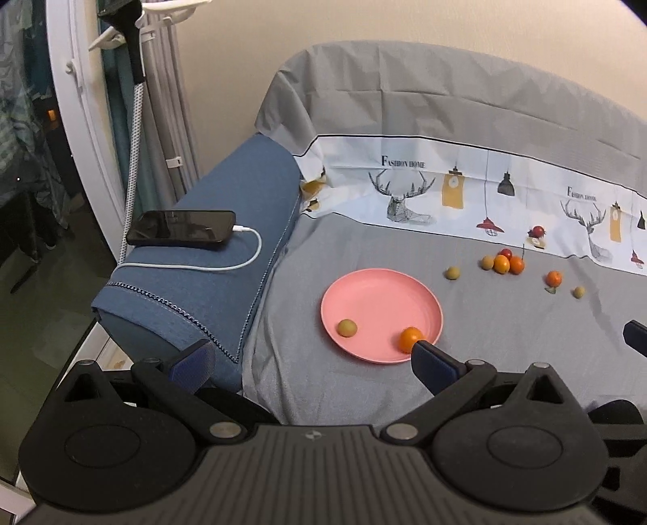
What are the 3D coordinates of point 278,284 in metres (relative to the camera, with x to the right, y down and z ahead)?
(-0.065, 0.026, 0.520)

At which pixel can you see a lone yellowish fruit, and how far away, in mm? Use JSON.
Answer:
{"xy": [452, 272], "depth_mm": 553}

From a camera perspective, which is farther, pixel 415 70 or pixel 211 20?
pixel 211 20

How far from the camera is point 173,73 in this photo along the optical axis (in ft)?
2.613

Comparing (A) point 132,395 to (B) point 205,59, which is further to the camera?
(B) point 205,59

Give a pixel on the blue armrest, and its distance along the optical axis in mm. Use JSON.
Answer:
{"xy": [227, 258], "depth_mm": 395}

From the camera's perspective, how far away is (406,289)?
52.1 centimetres

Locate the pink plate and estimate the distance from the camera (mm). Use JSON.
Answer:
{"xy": [376, 299], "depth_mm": 514}

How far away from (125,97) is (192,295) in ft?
2.409

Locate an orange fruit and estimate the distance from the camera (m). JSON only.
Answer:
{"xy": [553, 278], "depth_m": 0.508}

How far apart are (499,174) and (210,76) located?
0.997 meters

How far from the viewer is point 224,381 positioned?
355 mm

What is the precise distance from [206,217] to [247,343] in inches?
7.73

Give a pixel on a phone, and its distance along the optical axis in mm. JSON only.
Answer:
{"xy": [182, 228], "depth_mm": 400}

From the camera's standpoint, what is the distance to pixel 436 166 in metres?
0.728

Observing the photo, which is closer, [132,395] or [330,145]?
[132,395]

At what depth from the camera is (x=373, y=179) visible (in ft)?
2.618

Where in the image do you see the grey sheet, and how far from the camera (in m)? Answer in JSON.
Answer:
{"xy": [506, 323], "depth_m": 0.459}

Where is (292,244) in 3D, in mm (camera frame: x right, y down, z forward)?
(-49, -53, 633)

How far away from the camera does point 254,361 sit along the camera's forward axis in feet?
1.356

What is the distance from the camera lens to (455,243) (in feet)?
2.092

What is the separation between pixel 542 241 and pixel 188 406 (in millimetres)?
850

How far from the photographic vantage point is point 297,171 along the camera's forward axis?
0.706m
